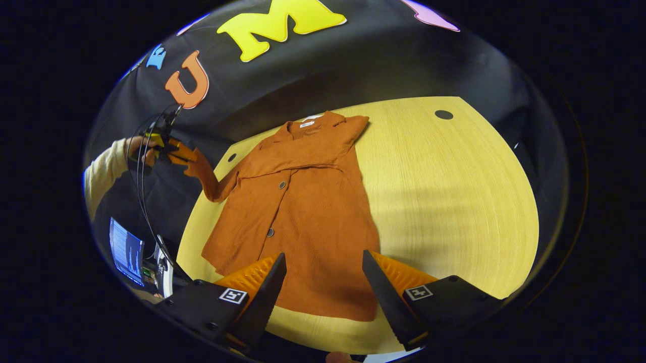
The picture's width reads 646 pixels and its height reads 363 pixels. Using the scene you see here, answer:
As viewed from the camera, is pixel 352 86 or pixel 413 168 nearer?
pixel 413 168

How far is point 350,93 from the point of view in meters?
0.467

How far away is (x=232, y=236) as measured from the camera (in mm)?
344

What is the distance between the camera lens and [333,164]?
353mm

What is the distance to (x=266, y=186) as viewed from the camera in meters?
0.403

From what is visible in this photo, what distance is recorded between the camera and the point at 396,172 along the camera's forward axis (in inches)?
11.50

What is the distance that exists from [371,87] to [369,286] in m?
0.598

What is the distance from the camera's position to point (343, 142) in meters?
0.373

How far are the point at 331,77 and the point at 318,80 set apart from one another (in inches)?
1.71

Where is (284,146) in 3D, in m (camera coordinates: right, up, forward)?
(-0.123, 0.140, 0.487)

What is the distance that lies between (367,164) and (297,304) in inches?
13.31

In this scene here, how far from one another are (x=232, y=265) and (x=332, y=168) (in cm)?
35.0

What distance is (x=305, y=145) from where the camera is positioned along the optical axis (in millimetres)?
443

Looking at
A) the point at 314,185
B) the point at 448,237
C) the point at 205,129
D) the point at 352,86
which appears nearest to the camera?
the point at 448,237

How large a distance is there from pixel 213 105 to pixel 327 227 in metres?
0.687

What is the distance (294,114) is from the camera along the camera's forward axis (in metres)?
0.588

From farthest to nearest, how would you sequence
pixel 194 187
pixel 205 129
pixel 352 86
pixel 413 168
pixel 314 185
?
pixel 194 187
pixel 205 129
pixel 352 86
pixel 314 185
pixel 413 168

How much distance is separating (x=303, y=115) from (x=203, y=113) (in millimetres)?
473

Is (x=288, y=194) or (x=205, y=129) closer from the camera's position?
(x=288, y=194)

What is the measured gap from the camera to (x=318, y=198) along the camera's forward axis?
0.319 m

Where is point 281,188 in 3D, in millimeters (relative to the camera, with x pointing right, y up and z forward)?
(-99, -8, 372)

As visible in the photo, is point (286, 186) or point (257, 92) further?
point (257, 92)

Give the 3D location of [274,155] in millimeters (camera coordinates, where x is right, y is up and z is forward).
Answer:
(-152, 104, 472)
